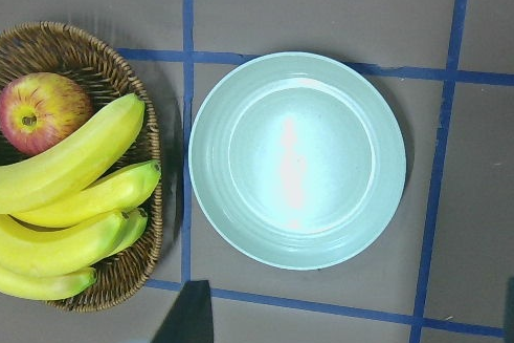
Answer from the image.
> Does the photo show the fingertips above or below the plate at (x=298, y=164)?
below
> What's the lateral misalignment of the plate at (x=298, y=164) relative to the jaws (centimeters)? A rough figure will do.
4cm to the left
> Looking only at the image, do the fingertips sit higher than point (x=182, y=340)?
yes
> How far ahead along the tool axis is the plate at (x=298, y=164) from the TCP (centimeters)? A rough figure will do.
around 30cm
